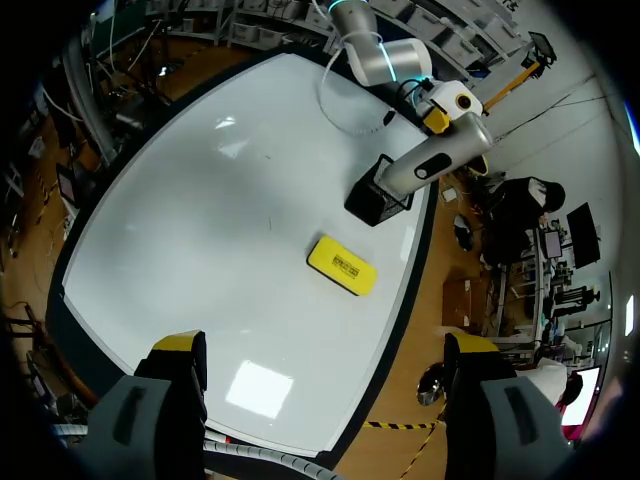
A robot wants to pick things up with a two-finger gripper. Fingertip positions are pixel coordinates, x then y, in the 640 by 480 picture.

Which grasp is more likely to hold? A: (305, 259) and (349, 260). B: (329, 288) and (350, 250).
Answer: B

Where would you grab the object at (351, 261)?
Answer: [[314, 284], [341, 239]]

